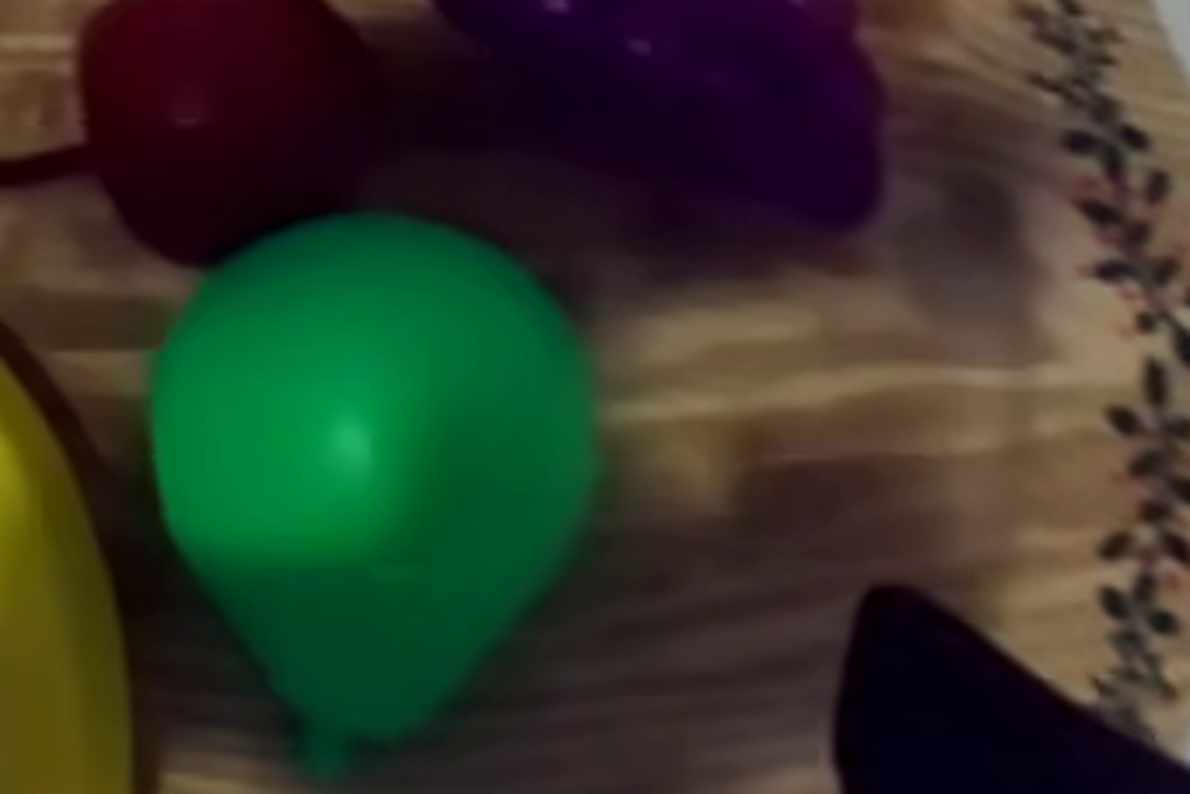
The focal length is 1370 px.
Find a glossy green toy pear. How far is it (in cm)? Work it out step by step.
Location: (372, 417)
Opposite edges: (262, 242), (494, 641)
Span in pixels = √((494 − 262)² + (641 − 242)²) = 462 px
Real span ≈ 6.5 cm
Depth = focal length × real span / span in pixels = 1370 × 6.5 / 462 = 19.3 cm
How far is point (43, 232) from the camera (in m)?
0.228
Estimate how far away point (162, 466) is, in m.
0.185
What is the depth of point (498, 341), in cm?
18.2
